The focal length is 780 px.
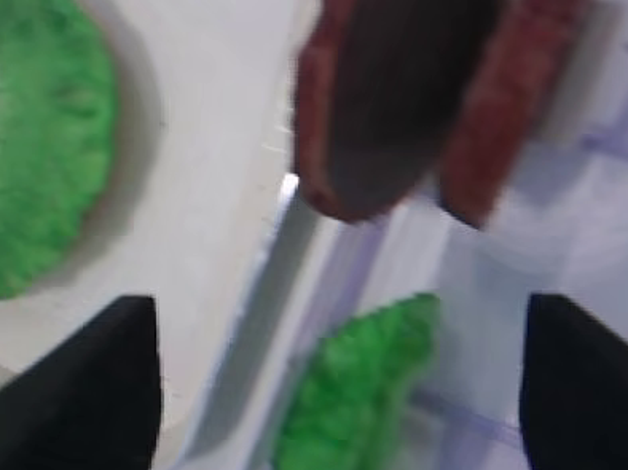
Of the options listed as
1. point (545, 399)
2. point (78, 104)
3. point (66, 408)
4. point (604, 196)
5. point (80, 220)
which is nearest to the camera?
point (66, 408)

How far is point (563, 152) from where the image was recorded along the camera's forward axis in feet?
0.780

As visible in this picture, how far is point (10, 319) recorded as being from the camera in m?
0.295

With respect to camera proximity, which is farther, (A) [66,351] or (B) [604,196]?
(B) [604,196]

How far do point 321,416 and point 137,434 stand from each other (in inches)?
5.48

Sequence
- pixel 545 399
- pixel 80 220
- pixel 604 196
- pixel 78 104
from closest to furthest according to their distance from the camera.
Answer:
1. pixel 545 399
2. pixel 604 196
3. pixel 78 104
4. pixel 80 220

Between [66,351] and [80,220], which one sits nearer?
[66,351]

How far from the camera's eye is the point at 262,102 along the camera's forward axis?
263 millimetres

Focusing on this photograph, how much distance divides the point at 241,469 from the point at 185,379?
0.037 meters

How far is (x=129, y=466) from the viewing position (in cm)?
11.0

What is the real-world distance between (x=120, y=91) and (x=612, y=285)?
17.7cm

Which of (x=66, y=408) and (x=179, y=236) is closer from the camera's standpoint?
(x=66, y=408)

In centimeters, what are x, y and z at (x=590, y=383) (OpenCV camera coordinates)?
(3.3, 1.8, 9.4)

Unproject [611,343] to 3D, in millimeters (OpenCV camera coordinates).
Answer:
(38, 14, 100)

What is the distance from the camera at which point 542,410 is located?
0.112 meters

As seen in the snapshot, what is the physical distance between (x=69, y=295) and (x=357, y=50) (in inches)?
6.67

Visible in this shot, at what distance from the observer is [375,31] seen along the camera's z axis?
165mm

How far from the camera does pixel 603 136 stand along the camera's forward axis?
23.4 centimetres

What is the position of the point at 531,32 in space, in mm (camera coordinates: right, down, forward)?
(42, -39, 146)

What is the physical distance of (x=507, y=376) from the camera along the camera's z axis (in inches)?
9.90

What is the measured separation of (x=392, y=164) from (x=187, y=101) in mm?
101

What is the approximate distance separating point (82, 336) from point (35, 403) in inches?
0.69

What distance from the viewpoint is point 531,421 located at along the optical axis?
0.117m
